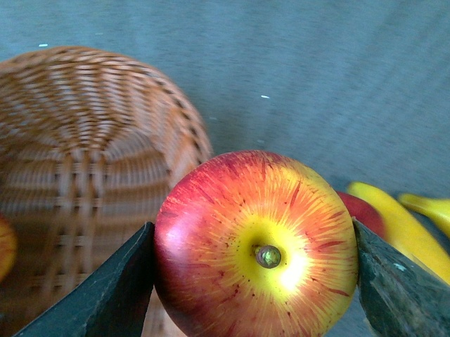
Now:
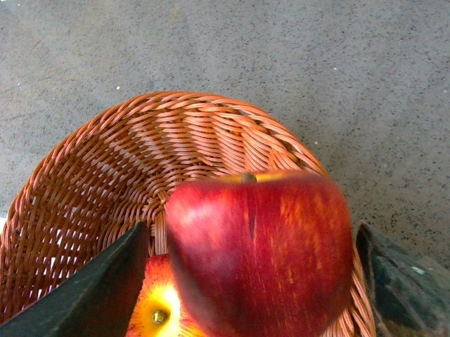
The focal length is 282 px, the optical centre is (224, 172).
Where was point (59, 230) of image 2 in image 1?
out of view
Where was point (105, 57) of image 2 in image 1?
[32, 15]
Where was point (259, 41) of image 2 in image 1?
[182, 32]
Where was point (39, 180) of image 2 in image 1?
out of view
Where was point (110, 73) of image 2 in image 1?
[37, 30]
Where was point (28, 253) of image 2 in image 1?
out of view
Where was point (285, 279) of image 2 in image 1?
moved
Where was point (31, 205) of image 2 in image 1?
out of view
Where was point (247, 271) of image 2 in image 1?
moved
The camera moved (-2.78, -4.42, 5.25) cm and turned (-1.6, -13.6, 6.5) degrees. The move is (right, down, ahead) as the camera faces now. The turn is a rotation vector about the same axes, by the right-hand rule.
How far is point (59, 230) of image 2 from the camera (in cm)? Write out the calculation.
In image 1: out of view, so can't triangulate
Estimated depth ≈ 21.9 cm
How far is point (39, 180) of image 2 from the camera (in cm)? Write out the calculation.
In image 1: out of view, so can't triangulate
Estimated depth ≈ 20.6 cm
